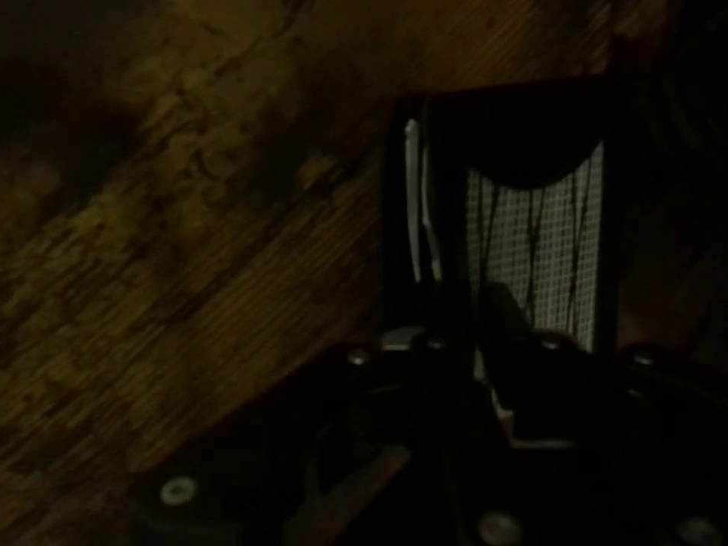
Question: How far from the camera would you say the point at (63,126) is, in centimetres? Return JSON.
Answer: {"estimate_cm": 13.4}

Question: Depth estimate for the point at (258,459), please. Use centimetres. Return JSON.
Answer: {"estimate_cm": 9.0}

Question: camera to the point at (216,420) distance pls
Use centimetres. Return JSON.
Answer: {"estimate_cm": 17.0}

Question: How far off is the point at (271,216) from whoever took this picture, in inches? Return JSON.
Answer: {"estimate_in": 6.3}

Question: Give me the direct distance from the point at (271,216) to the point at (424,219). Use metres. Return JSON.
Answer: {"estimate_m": 0.044}

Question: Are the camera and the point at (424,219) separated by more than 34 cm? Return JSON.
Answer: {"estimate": false}

